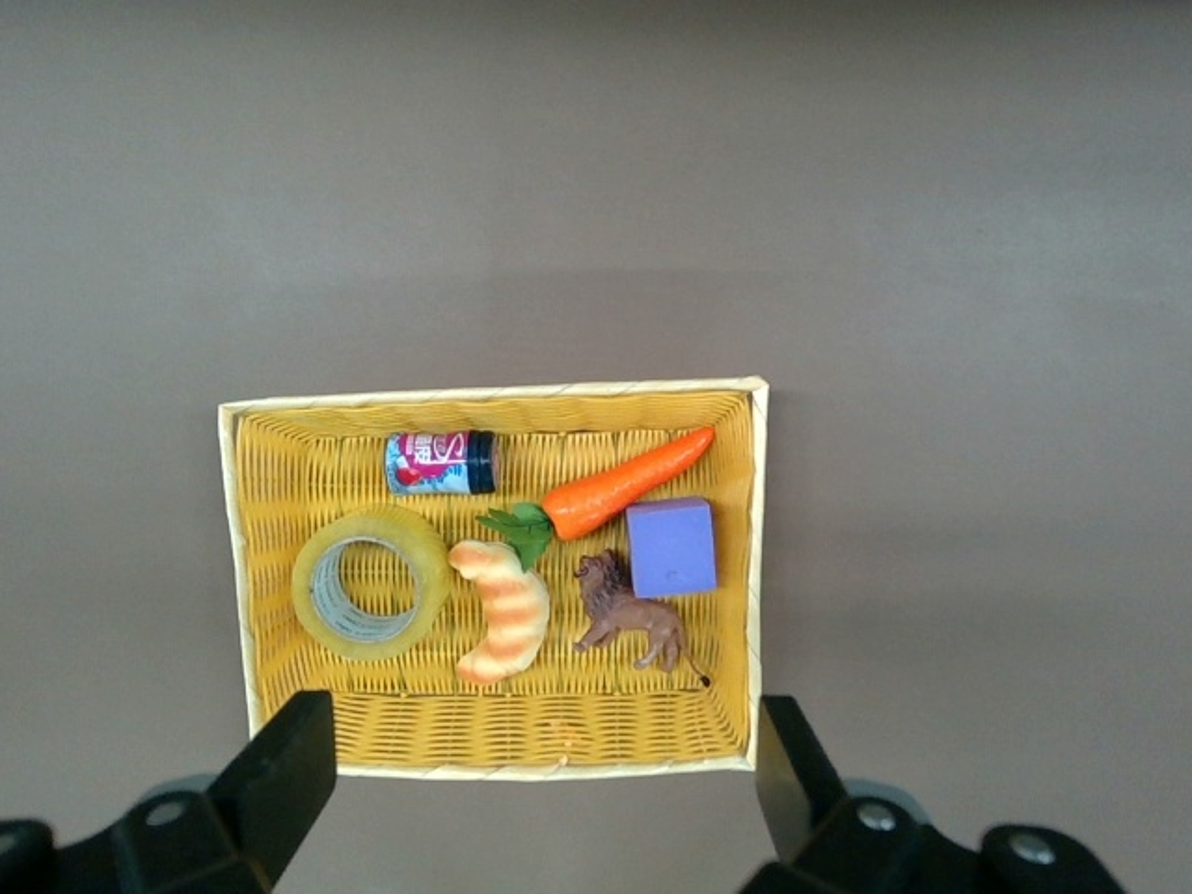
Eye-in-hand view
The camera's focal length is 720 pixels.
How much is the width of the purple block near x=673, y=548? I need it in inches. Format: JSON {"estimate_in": 2.3}
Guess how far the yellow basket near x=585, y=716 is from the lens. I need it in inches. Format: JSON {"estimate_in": 22.5}
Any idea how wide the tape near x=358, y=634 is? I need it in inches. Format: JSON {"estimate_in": 4.6}
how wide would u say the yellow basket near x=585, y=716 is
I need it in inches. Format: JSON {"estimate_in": 15.1}
